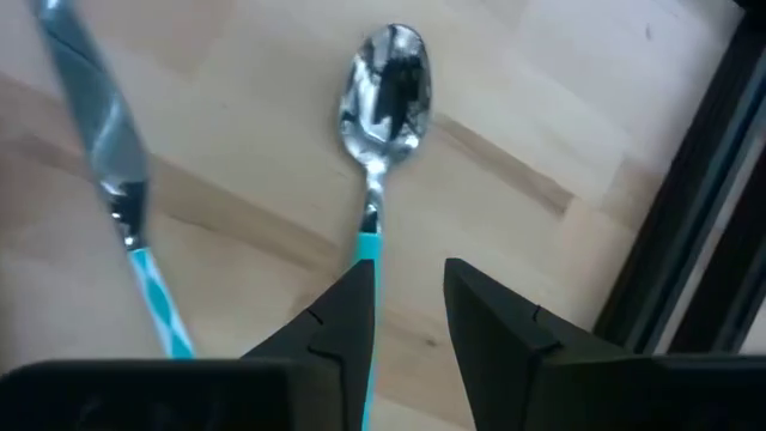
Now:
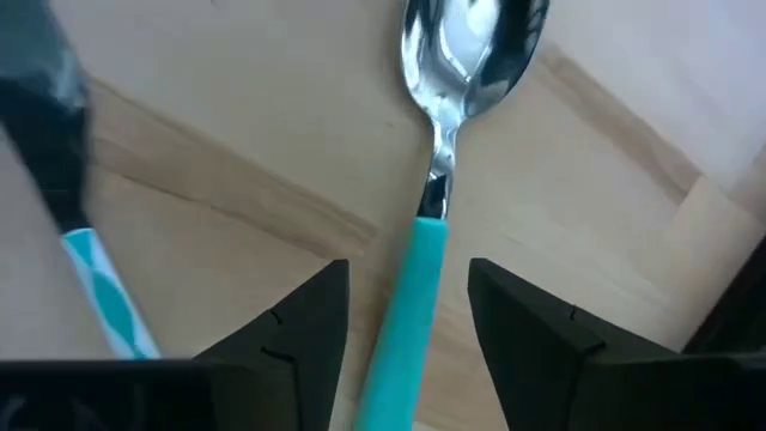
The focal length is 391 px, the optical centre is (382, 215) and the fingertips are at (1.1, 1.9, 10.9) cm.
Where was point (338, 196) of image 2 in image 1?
[303, 221]
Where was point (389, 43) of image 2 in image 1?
[332, 122]
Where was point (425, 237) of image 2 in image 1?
[367, 246]
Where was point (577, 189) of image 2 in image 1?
[478, 211]
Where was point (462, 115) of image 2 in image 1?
[385, 164]
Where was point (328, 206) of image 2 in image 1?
[297, 228]
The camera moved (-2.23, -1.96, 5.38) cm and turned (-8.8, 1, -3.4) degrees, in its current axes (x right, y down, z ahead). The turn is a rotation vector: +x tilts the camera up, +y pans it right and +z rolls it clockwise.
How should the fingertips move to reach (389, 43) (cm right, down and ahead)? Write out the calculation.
In image 1: (332, 122)
Lens distortion: small
With the camera's turn undone = (332, 122) rotated by (8.8, -1, 3.4) degrees = (330, 52)
Disparity in x = 330 - 389 = -59 px
Pixels from centre = 330 - 382 = -52 px
Depth = (focal length * move right - pixels from centre * move ahead) / disparity = (391 * (-2.23) - (-52) * 5.38) / (-59) = (-871.93 - (-279.76)) / (-59) = -592.17 / (-59) = 10.0 cm
Right of the camera = (x - centre x) * depth / focal length = (389 - 382) * 10.0 / 391 = 0.2 cm
Down from the camera = (y - centre y) * depth / focal length = (43 - 215) * 10.0 / 391 = -4.4 cm
From the fingertips = (right, down, depth) - fingertips = (0.2, -4.4, 10.0) - (1.1, 1.9, 10.9) = (-0.9, -6.3, -0.9) cm
If I closed now, would that point be between the fingertips? no
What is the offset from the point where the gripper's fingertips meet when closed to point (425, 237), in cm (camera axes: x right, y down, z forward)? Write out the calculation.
In image 1: (367, 246)
Lens distortion: small
With the camera's turn undone = (367, 246) rotated by (8.8, -1, 3.4) degrees = (360, 185)
Disparity in x = 360 - 425 = -65 px
Pixels from centre = 360 - 382 = -22 px
Depth = (focal length * move right - pixels from centre * move ahead) / disparity = (391 * (-2.23) - (-22) * 5.38) / (-65) = (-871.93 - (-118.36)) / (-65) = -753.57 / (-65) = 11.6 cm
Right of the camera = (x - centre x) * depth / focal length = (425 - 382) * 11.6 / 391 = 1.3 cm
Down from the camera = (y - centre y) * depth / focal length = (237 - 215) * 11.6 / 391 = 0.7 cm
From the fingertips = (right, down, depth) - fingertips = (1.3, 0.7, 11.6) - (1.1, 1.9, 10.9) = (0.2, -1.2, 0.7) cm
If I closed now, would that point be between the fingertips? maybe
